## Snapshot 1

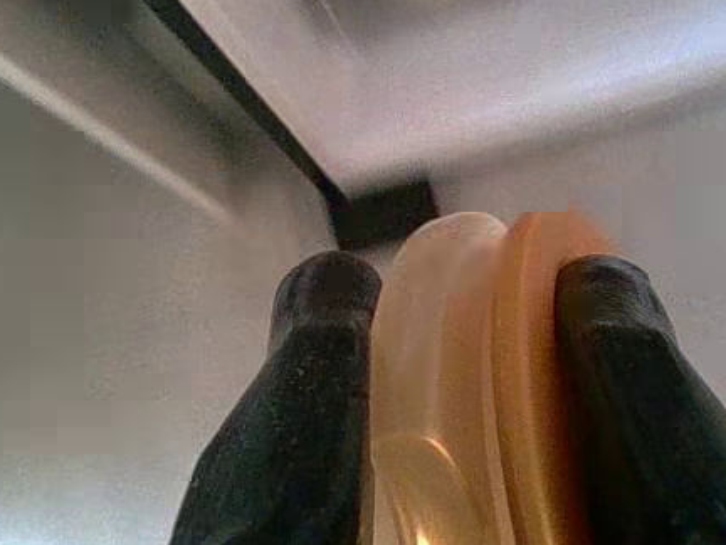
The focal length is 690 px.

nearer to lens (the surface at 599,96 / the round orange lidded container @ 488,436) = round orange lidded container @ 488,436
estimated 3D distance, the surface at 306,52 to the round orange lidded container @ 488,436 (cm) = 59.9
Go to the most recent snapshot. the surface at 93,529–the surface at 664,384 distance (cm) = 80.9
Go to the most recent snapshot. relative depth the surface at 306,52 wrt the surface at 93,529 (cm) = -13.0
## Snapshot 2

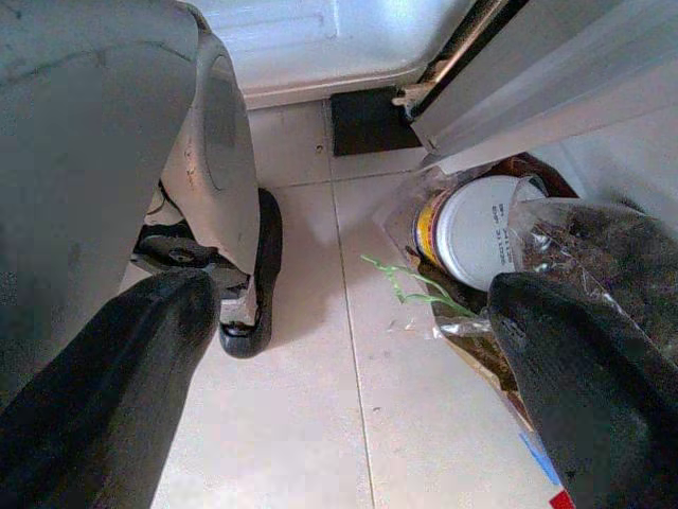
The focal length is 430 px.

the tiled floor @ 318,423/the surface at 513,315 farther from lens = tiled floor @ 318,423
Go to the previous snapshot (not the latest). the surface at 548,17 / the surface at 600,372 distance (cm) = 66.4
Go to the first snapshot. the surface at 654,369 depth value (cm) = 6.5
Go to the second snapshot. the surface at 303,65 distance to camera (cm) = 44.8
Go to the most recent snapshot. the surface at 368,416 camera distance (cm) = 56.7
